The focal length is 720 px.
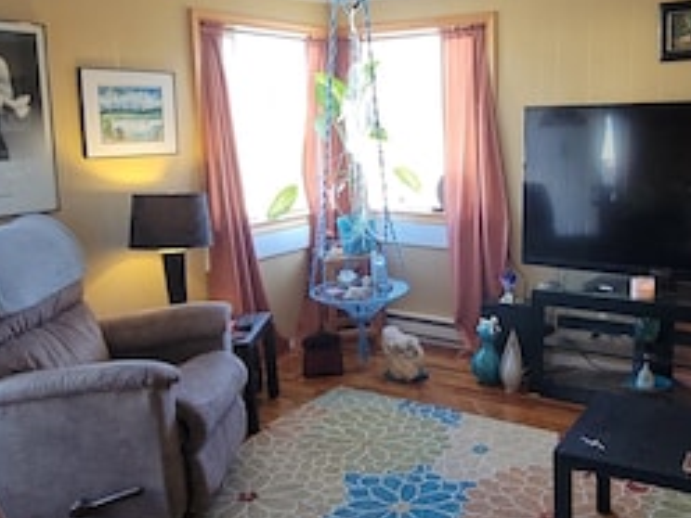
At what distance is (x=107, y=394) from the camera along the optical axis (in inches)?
88.3

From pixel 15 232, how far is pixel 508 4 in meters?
2.48

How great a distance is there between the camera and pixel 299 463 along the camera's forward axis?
111 inches

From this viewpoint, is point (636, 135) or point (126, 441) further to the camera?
point (636, 135)

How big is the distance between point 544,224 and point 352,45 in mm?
1510

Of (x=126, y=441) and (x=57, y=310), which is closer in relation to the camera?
(x=126, y=441)

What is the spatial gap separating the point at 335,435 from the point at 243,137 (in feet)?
5.64

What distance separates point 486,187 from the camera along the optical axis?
3.71 meters

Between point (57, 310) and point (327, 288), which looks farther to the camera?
point (327, 288)

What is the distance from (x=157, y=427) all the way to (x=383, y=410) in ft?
4.12

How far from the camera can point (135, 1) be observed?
10.7 feet

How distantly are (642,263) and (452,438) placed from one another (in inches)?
45.4

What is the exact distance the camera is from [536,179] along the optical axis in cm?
336

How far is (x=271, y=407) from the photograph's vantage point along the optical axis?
3402 millimetres

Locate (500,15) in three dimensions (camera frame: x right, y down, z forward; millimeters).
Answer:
(811, -1261, 3567)

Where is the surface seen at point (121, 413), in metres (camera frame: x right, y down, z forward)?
(-0.64, 0.45, 2.25)

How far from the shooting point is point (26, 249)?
260cm

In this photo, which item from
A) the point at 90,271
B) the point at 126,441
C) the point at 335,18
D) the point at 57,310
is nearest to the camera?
the point at 126,441

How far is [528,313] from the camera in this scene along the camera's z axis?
131 inches

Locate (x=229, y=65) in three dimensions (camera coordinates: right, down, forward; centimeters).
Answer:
(-57, -101, 375)

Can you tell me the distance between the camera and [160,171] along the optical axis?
3.47 m

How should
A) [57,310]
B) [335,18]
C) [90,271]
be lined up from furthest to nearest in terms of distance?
[335,18], [90,271], [57,310]

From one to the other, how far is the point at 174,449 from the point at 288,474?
0.57 metres
